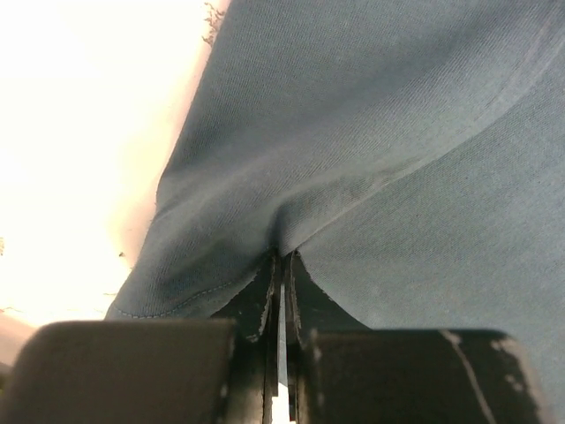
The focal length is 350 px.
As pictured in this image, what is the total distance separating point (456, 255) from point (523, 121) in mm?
58

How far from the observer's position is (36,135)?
0.136 metres

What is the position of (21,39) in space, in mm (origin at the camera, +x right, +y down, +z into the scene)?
(-91, -60, 118)

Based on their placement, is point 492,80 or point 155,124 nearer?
point 492,80

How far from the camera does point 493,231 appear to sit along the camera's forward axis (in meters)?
0.139

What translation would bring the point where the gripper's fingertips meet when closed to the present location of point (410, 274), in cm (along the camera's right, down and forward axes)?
(5.7, 0.9, 0.5)

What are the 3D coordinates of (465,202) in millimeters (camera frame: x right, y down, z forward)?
(70, -4, 135)

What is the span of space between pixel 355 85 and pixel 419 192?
0.161 feet

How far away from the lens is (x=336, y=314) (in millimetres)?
82

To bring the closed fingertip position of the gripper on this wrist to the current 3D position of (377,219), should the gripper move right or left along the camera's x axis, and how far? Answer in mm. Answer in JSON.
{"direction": "right", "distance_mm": 38}

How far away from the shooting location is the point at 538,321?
0.160 metres

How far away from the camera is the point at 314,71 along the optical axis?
0.115 metres

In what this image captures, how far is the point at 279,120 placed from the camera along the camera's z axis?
4.88 inches

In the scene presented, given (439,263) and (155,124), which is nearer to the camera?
(155,124)

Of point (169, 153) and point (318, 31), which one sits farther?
point (169, 153)

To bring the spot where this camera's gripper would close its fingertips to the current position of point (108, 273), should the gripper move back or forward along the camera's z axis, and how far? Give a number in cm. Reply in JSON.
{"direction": "forward", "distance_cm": 2.1}

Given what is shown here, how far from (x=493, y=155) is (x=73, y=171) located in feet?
0.541

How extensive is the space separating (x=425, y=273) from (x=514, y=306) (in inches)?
1.80

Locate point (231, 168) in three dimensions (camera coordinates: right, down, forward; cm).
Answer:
(-2.1, -1.7, 12.9)

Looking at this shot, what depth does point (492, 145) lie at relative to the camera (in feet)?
0.406

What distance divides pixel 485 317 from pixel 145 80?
0.178 meters

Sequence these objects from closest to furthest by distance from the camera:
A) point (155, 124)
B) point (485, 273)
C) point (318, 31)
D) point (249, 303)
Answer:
point (249, 303) → point (318, 31) → point (155, 124) → point (485, 273)

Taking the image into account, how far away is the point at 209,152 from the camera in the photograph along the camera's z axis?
0.131 meters

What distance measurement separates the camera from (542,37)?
102 millimetres

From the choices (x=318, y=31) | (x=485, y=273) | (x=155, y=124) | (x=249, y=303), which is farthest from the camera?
(x=485, y=273)

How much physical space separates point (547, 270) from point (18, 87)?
0.223 m

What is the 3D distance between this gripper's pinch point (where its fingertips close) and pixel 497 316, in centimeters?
10.5
